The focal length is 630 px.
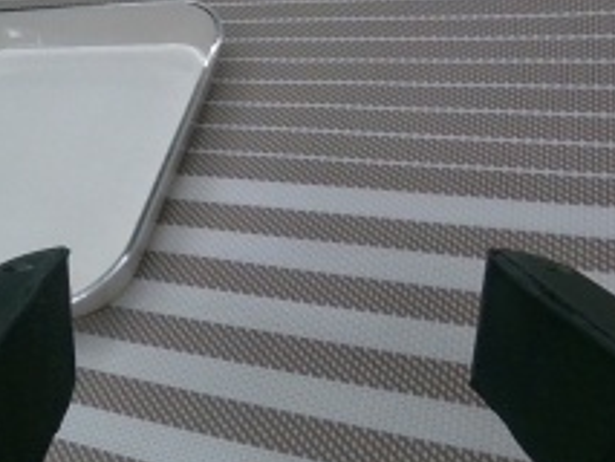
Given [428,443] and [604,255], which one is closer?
[428,443]

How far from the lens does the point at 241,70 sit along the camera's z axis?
26.1cm

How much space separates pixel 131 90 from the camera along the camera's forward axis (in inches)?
10.36

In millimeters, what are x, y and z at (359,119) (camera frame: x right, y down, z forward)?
(18, -40, 234)

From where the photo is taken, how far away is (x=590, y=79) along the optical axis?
228 mm

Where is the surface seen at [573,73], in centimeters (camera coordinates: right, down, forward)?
(9.0, -5.4, 23.1)

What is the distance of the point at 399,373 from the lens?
17.5 centimetres

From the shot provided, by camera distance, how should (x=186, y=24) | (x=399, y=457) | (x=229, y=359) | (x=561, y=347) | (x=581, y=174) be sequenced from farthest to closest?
(x=186, y=24)
(x=581, y=174)
(x=229, y=359)
(x=399, y=457)
(x=561, y=347)

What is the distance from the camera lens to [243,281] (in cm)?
19.9

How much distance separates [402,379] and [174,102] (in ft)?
0.48

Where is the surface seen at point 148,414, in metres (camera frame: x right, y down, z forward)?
(-0.046, 0.054, 0.177)

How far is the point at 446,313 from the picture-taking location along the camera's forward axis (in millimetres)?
184

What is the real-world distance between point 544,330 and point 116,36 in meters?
0.25

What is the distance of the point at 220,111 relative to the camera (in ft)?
0.81

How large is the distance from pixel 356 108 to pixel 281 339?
96mm

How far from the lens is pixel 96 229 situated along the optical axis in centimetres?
22.1

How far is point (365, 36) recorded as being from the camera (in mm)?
260

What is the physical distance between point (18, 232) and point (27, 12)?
0.392 feet

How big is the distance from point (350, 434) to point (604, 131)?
0.13m

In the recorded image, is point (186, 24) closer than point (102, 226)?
No

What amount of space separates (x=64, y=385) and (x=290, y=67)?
191 mm

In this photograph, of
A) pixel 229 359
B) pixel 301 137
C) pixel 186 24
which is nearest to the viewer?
pixel 229 359

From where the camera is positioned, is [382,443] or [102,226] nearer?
[382,443]
